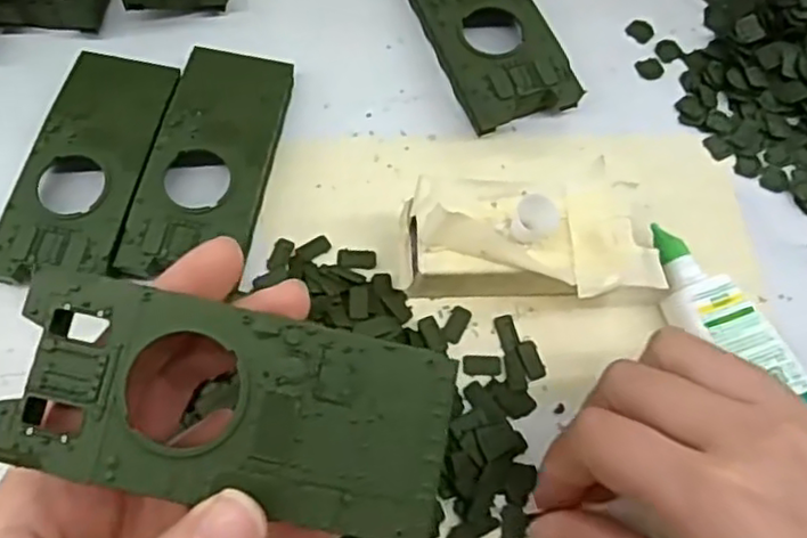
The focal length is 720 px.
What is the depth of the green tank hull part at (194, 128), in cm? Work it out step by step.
Endpoints: (225, 51), (155, 277)
Actual size ~ 9.6 cm
Apparent size = sqrt((225 - 155)**2 + (277 - 51)**2) = 237 px
Depth = focal length * actual size / apparent size = 720 * 9.6 / 237 = 29.2 cm
